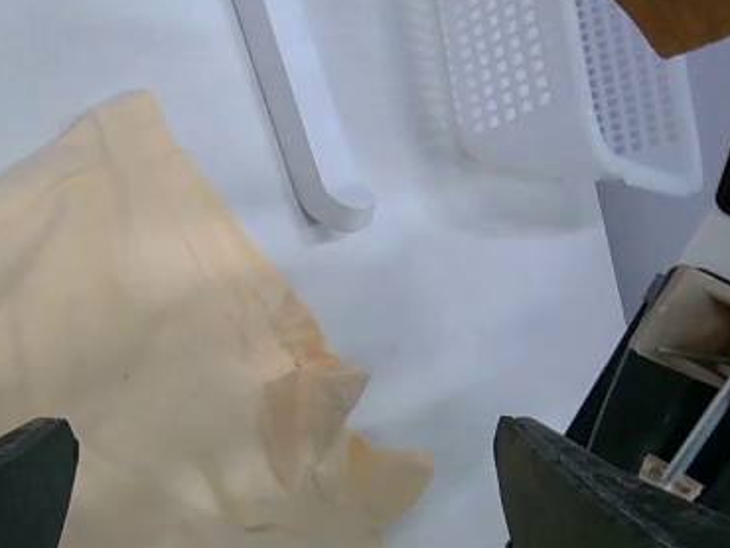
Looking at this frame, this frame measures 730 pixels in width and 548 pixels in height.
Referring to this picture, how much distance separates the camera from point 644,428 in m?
0.203

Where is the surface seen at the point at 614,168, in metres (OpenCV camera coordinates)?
(0.156, -0.065, 0.503)

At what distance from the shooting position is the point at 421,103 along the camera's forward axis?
1.736 ft

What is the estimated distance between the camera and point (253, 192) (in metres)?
0.375

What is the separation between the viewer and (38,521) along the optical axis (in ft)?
0.412

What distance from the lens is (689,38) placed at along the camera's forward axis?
31.7 cm

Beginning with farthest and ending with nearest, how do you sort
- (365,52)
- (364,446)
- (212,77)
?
(365,52)
(364,446)
(212,77)

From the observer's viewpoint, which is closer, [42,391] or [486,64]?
[42,391]

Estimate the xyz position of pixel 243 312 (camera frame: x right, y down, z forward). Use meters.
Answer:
(-0.055, 0.018, 0.347)

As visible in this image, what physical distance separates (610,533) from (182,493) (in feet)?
0.781

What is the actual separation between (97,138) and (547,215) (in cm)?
44.5

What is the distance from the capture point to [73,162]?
0.295 meters

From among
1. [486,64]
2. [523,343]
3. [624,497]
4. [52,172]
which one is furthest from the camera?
[523,343]

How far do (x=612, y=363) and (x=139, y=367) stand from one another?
17.7 cm

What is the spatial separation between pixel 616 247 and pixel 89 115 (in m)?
0.623

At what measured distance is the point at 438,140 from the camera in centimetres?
54.0

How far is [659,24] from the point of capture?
31.4 cm

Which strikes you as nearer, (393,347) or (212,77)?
(212,77)

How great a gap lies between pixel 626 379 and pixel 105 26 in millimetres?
248

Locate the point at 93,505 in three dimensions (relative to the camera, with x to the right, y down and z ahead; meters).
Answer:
(-0.099, 0.084, 0.269)

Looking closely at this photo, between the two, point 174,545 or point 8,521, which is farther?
point 174,545

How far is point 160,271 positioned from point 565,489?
23.6 centimetres

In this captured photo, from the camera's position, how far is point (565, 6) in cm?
48.1
